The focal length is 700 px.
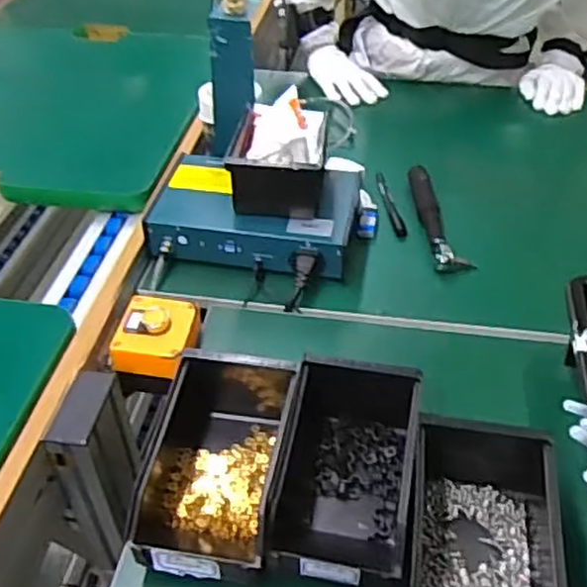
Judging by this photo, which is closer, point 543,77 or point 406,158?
point 406,158

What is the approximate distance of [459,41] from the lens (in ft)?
3.584

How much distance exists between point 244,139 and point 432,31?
1.470ft

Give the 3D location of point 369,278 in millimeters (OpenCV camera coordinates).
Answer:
(87, -17, 792)

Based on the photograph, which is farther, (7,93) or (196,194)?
(7,93)

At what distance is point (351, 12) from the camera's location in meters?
1.146

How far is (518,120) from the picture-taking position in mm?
1090

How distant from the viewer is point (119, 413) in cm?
64.9

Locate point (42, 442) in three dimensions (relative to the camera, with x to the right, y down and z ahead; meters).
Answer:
(-0.214, 0.127, 0.594)

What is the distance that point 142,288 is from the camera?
0.774 m

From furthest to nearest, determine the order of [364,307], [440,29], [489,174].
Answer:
[440,29]
[489,174]
[364,307]

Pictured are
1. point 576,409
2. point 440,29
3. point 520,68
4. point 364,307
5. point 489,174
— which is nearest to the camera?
point 576,409

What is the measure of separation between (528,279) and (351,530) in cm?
38.0

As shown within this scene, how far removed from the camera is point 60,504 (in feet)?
2.136

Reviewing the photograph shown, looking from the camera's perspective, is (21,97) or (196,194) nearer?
(196,194)

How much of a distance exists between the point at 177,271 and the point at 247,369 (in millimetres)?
198

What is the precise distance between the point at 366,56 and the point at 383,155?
271 millimetres

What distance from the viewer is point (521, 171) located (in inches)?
38.81

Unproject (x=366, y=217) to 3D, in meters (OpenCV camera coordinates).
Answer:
(0.091, -0.095, 0.865)

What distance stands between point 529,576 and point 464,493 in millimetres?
79

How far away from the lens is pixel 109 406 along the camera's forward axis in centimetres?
63.0

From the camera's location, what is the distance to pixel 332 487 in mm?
590

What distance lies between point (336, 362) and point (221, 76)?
0.453 meters
